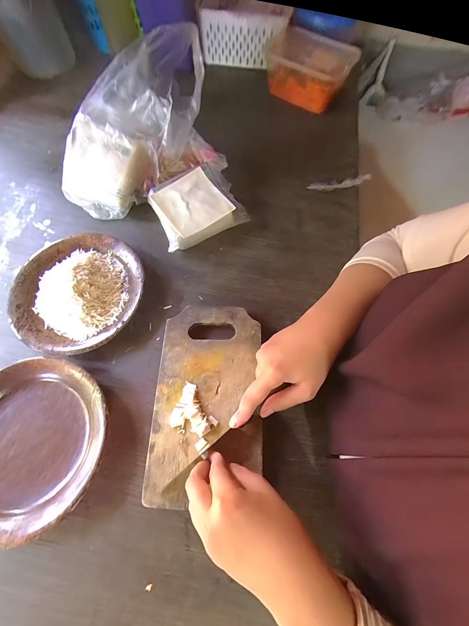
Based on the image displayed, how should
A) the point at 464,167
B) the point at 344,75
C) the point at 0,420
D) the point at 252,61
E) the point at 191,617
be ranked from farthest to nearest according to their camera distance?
1. the point at 464,167
2. the point at 252,61
3. the point at 344,75
4. the point at 0,420
5. the point at 191,617

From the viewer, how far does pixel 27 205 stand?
17.83 inches

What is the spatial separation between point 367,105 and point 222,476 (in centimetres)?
94.6

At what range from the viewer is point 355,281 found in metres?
0.31

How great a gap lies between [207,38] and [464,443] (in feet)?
2.86

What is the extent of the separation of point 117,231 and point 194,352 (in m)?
0.26

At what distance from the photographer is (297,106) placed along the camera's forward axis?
0.56 metres

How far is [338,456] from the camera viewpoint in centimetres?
26.4

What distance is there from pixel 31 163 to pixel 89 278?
340 millimetres

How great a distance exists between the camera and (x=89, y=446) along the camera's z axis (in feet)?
0.96

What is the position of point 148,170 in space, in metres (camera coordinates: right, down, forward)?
(-0.146, -0.240, 0.422)

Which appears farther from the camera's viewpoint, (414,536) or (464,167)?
(464,167)

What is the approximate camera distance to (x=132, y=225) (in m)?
0.43

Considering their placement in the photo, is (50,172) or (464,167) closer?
(50,172)

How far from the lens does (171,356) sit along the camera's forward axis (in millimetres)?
329

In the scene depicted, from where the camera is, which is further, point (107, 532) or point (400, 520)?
point (107, 532)

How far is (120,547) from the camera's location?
10.73 inches

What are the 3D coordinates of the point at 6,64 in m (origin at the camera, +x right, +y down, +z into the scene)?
(-0.526, -0.573, 0.576)

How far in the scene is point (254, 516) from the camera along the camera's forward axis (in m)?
0.20

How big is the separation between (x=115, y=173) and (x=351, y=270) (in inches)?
15.29

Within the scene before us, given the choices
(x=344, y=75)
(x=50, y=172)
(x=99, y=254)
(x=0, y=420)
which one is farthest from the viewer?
(x=344, y=75)

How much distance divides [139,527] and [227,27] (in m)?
0.87

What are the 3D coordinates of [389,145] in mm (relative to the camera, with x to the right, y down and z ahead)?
(446, -482, 717)
